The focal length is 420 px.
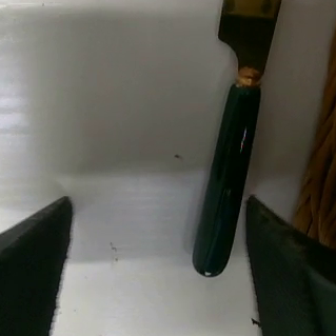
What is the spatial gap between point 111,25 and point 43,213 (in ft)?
0.20

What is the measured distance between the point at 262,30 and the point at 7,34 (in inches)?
2.80

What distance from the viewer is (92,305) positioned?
0.18m

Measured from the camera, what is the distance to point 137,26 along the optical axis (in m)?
0.11

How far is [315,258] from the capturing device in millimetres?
90

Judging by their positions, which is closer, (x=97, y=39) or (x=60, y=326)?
(x=97, y=39)

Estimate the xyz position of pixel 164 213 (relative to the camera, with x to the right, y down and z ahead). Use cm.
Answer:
(-0.2, 1.7, 15.4)

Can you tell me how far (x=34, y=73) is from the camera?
4.70 inches

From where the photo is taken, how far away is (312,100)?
0.13 metres

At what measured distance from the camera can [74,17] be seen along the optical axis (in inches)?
4.38

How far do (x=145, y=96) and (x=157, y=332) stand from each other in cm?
12.2

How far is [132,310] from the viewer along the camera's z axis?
18.5 centimetres

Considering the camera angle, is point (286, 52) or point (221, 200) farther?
point (221, 200)

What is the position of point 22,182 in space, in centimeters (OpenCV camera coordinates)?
(-4.9, 0.5, 14.1)

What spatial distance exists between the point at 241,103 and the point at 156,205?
0.05 meters

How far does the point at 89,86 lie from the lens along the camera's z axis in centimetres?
12.3
